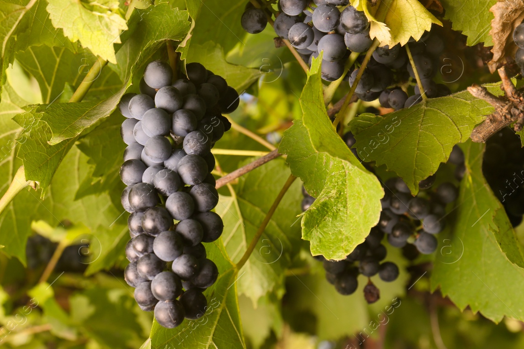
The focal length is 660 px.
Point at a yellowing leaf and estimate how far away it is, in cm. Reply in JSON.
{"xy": [391, 11], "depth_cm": 40.5}
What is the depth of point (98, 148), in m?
0.474
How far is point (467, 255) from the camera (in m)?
0.517
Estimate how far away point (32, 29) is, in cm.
43.5
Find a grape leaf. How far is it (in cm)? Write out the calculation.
Pixel: (329, 177)
Endpoints: (313, 61), (349, 253)
Span in the image = sqrt((349 - 313)**2 + (253 - 61)**2) = 195 px
Physical span ~ 11.1 cm
Depth = focal length * physical span / span in the image = 660 * 11.1 / 195 = 37.6 cm
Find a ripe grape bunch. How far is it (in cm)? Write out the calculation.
Pixel: (171, 187)
Endpoints: (167, 326), (189, 63)
Span in the image = sqrt((189 - 167)**2 + (326 - 63)**2) = 264 px
Physical span ~ 15.0 cm
Depth = focal length * physical span / span in the image = 660 * 15.0 / 264 = 37.5 cm
